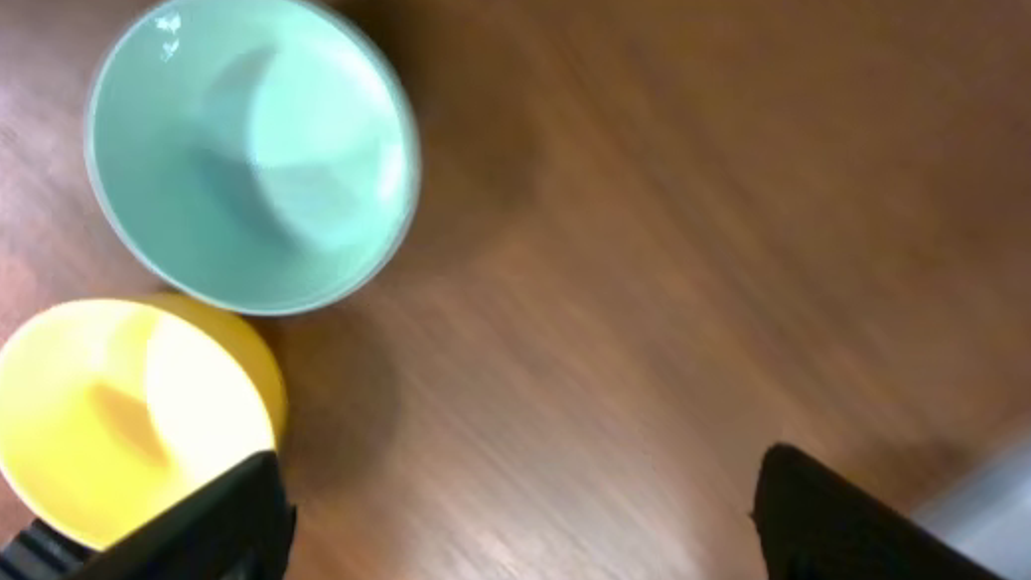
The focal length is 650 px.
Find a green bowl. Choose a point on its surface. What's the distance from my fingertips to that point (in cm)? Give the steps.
Where the fingertips would meet: at (523, 482), depth ≈ 9.5 cm
Green bowl: at (253, 136), depth ≈ 28.1 cm
Ahead = object depth - fingertip depth = 28.1 - 9.5 = 18.6 cm
Right of the fingertips ≈ -12.0 cm
Down from the fingertips ≈ -8.6 cm
Total distance = sqrt(ahead^2 + right^2 + down^2) = sqrt(18.6^2 + (-12.0)^2 + (-8.6)^2) = 23.7 cm
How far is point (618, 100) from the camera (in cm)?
27.8
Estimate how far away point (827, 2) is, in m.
0.267
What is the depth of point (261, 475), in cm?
8.6
